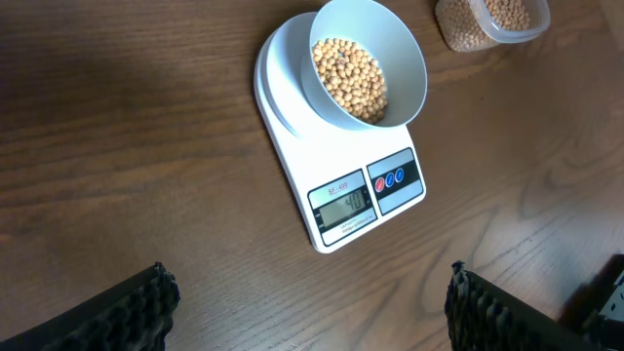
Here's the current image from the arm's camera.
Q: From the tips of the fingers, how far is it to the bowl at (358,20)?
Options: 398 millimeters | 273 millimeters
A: 273 millimeters
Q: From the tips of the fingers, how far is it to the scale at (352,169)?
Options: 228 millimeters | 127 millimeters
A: 228 millimeters
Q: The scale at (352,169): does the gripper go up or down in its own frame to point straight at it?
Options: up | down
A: down
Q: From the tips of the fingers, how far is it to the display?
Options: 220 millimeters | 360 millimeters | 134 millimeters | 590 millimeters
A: 220 millimeters
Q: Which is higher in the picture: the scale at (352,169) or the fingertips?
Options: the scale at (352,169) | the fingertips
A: the scale at (352,169)
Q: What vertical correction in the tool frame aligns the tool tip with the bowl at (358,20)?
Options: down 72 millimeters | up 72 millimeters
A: up 72 millimeters
